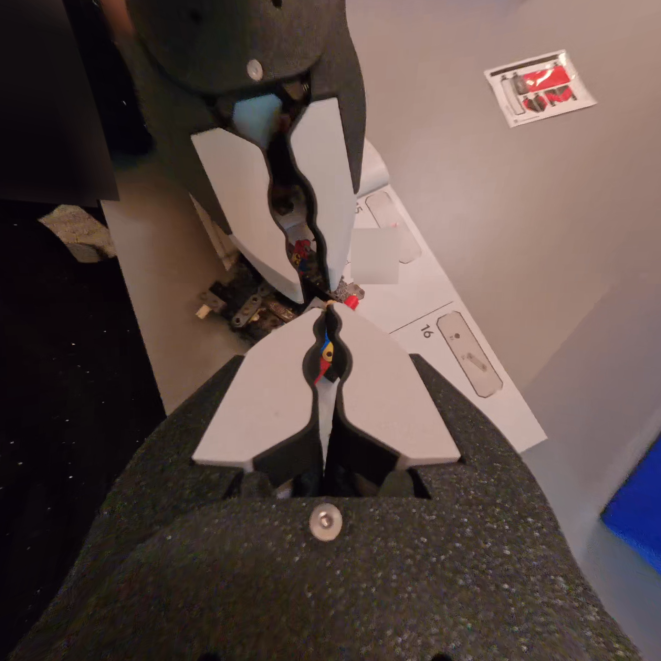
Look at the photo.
Of the model at x=250, y=307 and the sticker sheet at x=540, y=87, the more remote from the camera is the sticker sheet.
Of pixel x=354, y=558 and pixel x=256, y=287, the more remote from the camera is pixel x=256, y=287.
Of pixel x=537, y=32 and pixel x=280, y=394, the more remote from the camera is pixel x=537, y=32.
